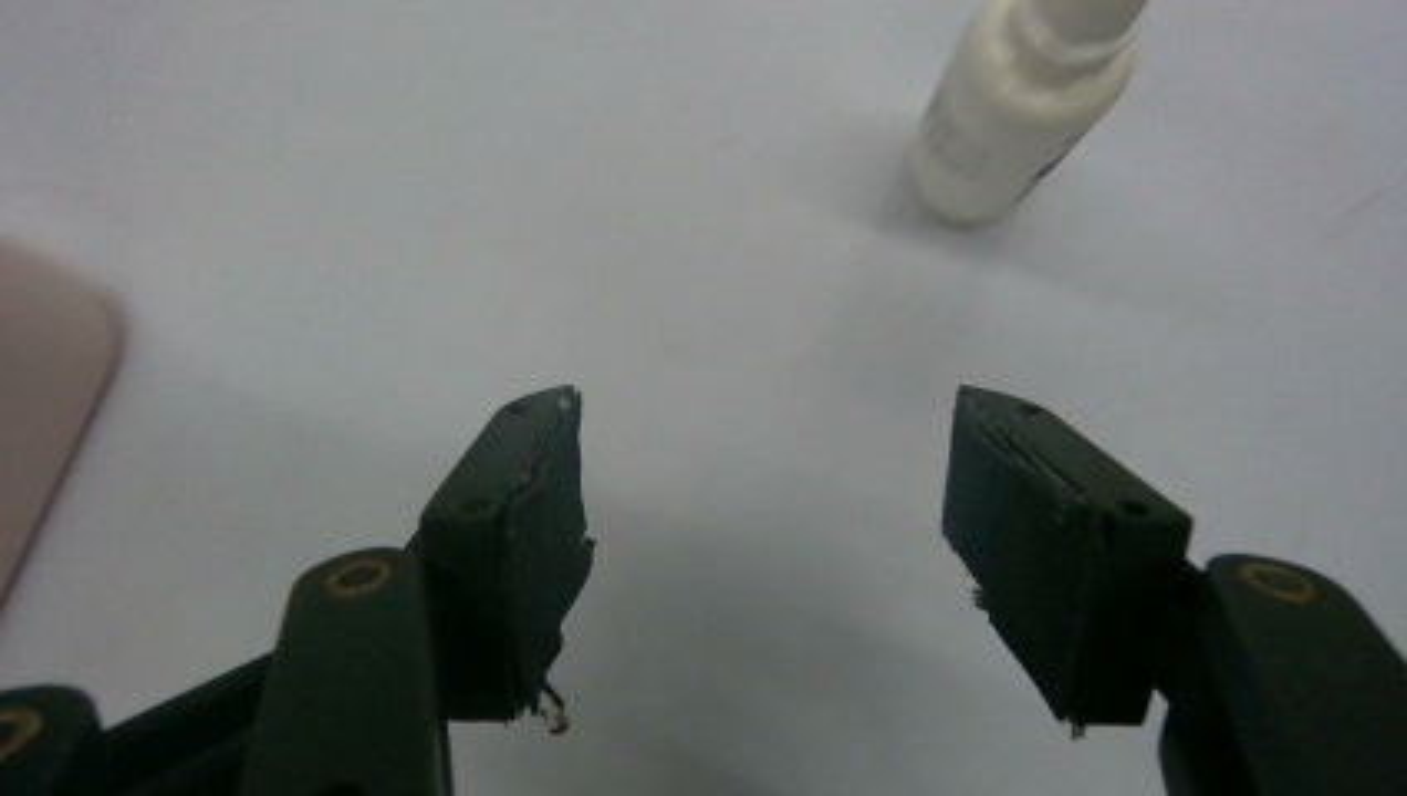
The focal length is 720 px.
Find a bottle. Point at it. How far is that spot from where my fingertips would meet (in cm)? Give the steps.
Where the fingertips would meet: pixel (759, 439), depth ≈ 11.2 cm
Bottle: pixel (1023, 114), depth ≈ 12.6 cm
Forward = object depth − fingertip depth = 12.6 − 11.2 = 1.4 cm
Right of the fingertips ≈ 4.8 cm
Down from the fingertips ≈ -5.6 cm
Straight-line distance = √(forward² + right² + down²) = √(1.4² + 4.8² + (-5.6)²) = 7.5 cm
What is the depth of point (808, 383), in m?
0.17
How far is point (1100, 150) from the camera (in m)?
0.18
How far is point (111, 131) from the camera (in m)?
0.19
